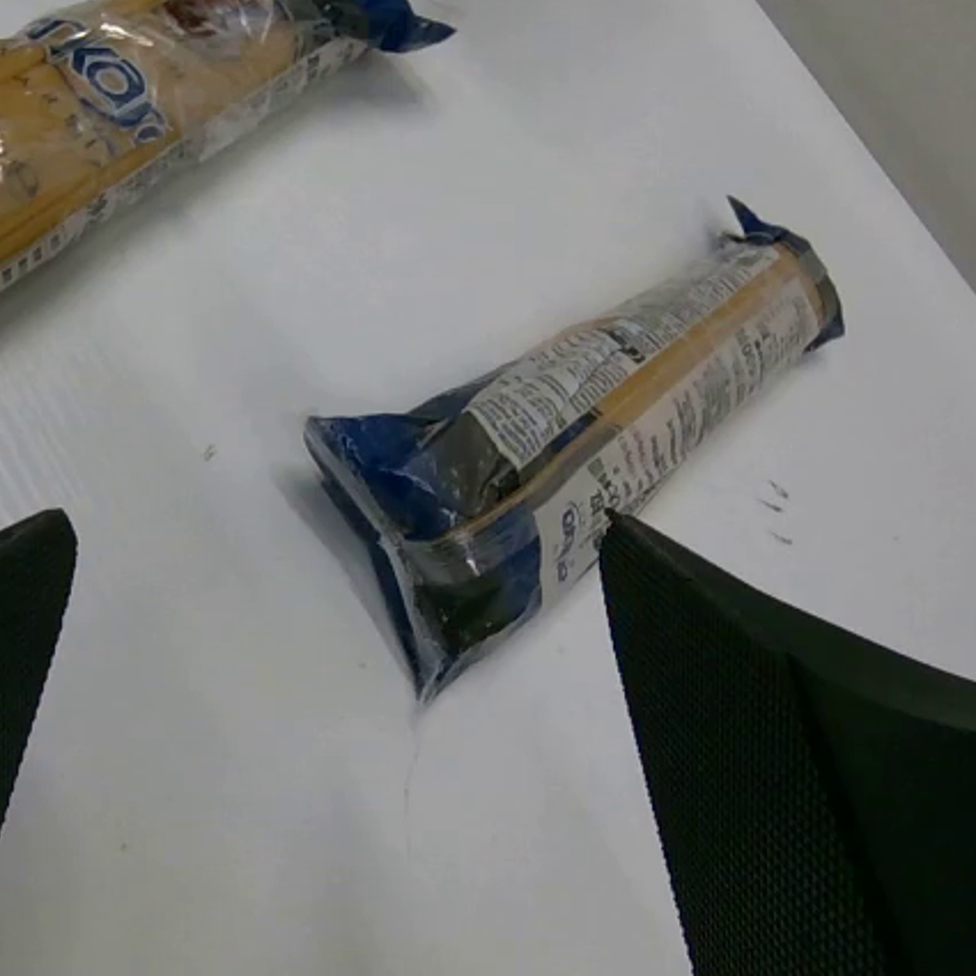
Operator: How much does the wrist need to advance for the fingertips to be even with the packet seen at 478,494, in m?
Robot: About 0.066 metres
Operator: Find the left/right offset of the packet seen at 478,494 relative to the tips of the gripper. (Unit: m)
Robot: Right 0.036 metres
